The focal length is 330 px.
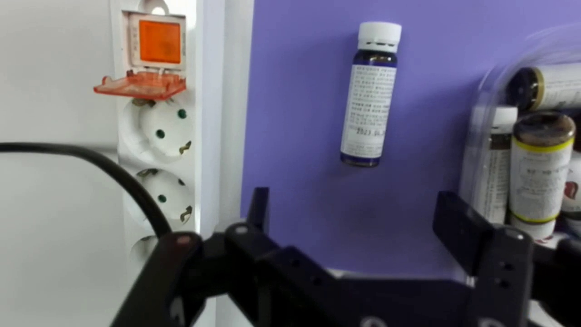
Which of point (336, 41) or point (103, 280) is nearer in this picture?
point (336, 41)

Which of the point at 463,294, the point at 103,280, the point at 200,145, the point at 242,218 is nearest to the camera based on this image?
the point at 463,294

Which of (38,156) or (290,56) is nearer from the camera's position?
(290,56)

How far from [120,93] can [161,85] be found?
19mm

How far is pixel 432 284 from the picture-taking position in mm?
94

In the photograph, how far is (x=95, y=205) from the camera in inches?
9.41

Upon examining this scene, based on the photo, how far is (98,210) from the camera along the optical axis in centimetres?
24.0

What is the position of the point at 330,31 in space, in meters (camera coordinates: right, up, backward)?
(0.022, 0.078, -0.193)

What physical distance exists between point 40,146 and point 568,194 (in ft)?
1.032

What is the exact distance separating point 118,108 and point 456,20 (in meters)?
0.192

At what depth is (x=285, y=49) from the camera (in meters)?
0.198

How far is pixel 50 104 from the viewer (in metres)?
0.220

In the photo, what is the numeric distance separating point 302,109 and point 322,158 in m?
0.034

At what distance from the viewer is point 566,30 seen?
7.16 inches

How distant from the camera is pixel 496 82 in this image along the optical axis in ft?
0.629

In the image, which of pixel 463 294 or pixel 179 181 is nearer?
pixel 463 294

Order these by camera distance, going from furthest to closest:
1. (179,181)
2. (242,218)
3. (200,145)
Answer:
(242,218), (179,181), (200,145)

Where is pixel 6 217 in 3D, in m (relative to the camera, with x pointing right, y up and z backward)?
(-0.213, -0.039, -0.248)

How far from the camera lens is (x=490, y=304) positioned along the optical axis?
76 millimetres

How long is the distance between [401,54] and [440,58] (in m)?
0.022

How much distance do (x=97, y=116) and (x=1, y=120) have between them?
69mm

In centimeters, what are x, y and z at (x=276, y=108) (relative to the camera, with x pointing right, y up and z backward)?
(-1.0, 3.5, -20.8)

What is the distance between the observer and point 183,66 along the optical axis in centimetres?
17.3
